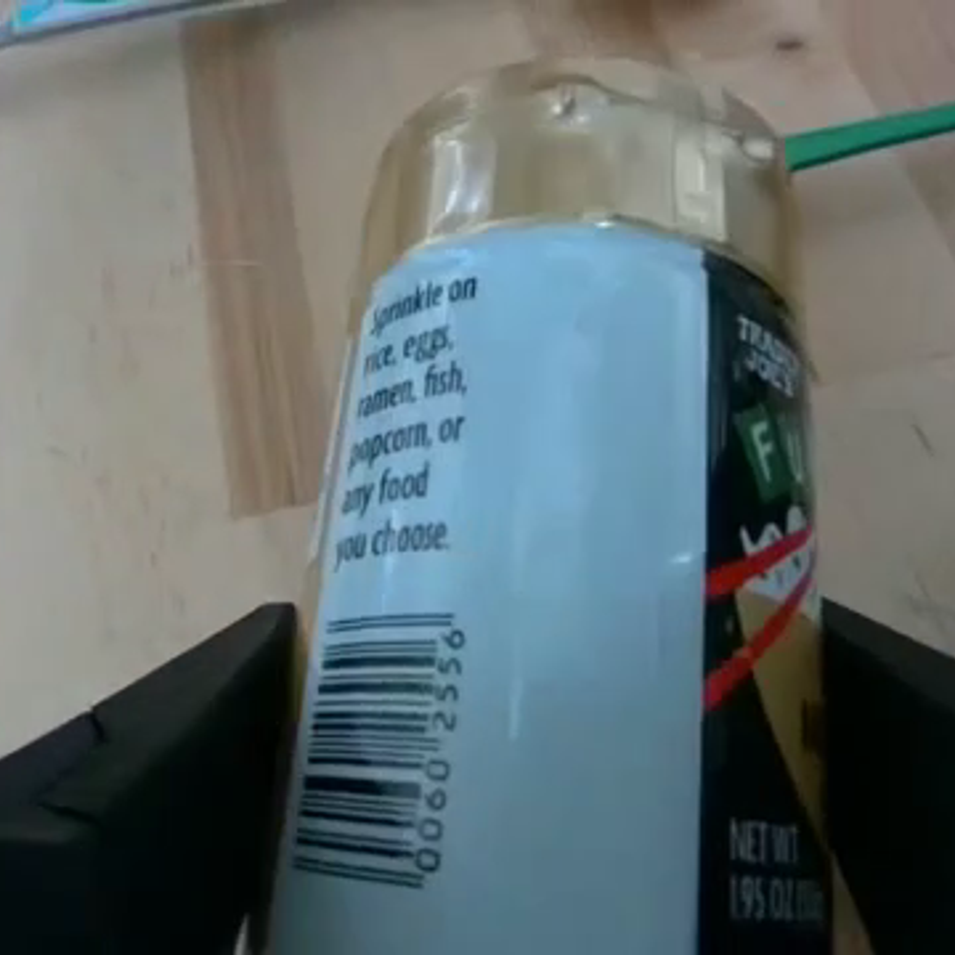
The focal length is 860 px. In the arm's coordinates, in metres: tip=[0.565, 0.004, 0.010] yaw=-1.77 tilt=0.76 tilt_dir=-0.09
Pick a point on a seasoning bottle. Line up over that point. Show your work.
Seasoning bottle: pixel (563, 529)
Going straight down, the gripper lands at: (532, 635)
Error right in the picture ≈ 0.004 m
Error up in the picture ≈ 0.002 m
Picture right, in the arm's axes = (cos(yaw), sin(yaw)) = (cos(-1.77), sin(-1.77)) = (-0.198, -0.980)
Picture up, in the arm's axes = (-sin(yaw), cos(yaw)) = (0.980, -0.198)
Move = error right · picture right + error up · picture up = 0.004 · (-0.198, -0.980) + 0.002 · (0.980, -0.198) = (0.001, -0.004) m
Goal = tip + move = (0.565, 0.004) + (0.001, -0.004) = (0.566, 0.000) m
Length of the move = √(0.001² + (-0.004)²) = 0.004 m
Lined up before moving (within 0.02 m)? 0.004 < 0.02, so yes
